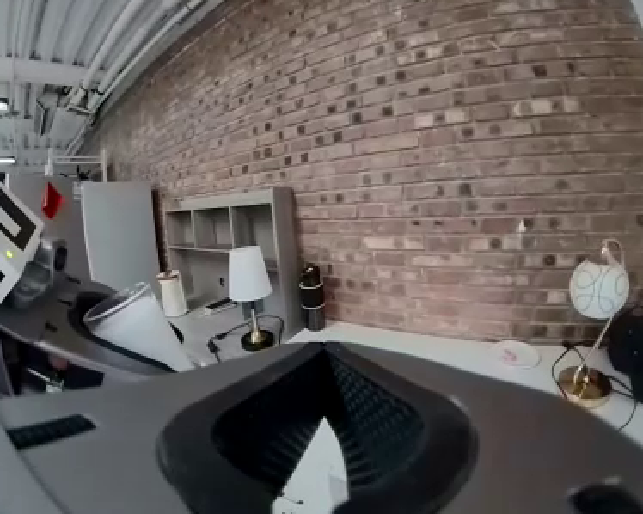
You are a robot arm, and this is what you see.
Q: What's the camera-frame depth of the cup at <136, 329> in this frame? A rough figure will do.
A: 0.14 m.
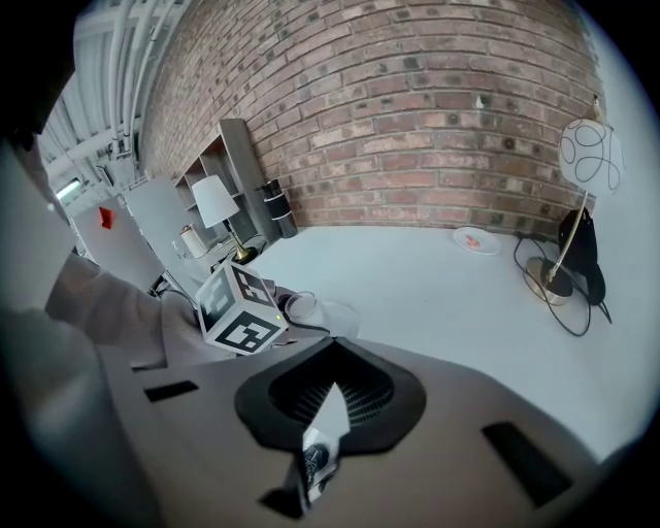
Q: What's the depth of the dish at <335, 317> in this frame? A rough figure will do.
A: 0.30 m.
